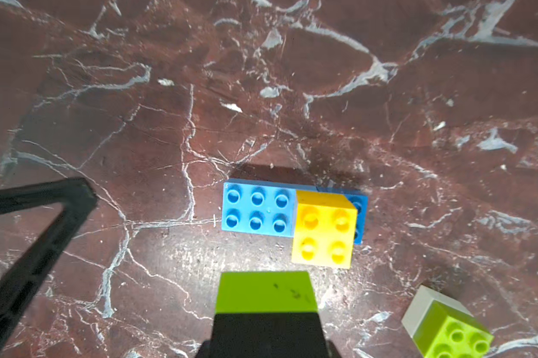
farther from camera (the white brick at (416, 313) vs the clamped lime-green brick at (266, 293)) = The white brick.
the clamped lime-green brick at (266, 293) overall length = 3.2 centimeters.
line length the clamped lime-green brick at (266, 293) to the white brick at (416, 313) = 16.8 centimeters.
